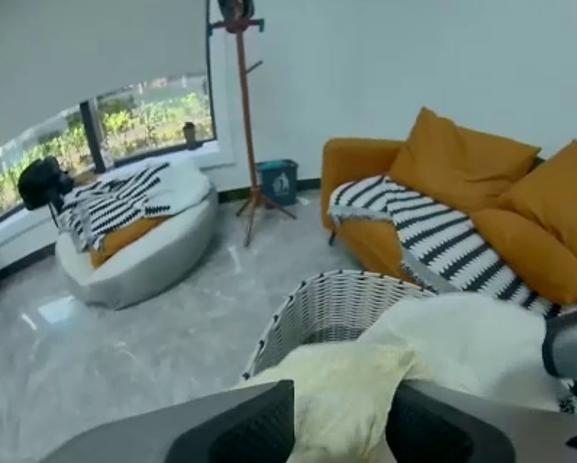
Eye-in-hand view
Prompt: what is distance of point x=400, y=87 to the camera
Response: I'd estimate 109.1 centimetres.

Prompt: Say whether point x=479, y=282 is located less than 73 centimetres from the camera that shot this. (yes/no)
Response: Yes.

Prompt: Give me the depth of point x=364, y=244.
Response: 67.3 centimetres.

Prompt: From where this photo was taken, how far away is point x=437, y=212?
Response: Somewhere near 61.5 centimetres.

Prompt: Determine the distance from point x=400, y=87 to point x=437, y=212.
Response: The distance is about 92.9 centimetres.

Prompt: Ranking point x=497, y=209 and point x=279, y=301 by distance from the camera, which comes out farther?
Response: I'd go with point x=279, y=301.

